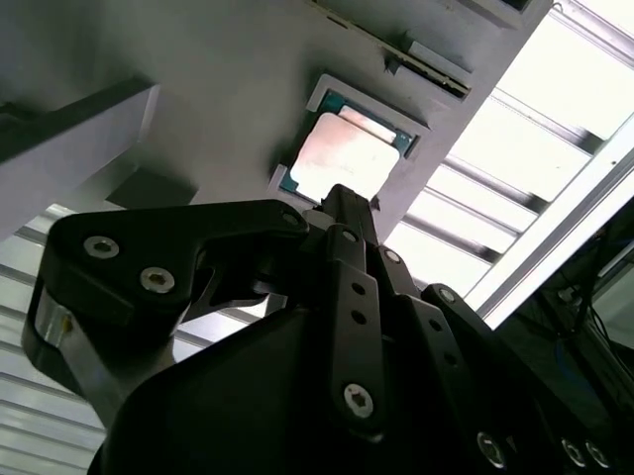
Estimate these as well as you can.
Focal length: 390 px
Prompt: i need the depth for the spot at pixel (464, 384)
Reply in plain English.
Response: Around 77mm.

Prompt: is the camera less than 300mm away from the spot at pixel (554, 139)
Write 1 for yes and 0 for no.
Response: 1

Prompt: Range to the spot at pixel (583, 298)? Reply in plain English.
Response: I'd estimate 969mm.

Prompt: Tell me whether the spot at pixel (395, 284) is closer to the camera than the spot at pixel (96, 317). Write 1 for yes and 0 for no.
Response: 0

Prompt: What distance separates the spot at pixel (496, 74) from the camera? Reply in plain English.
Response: Approximately 178mm.

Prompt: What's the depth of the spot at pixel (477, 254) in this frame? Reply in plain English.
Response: 242mm.

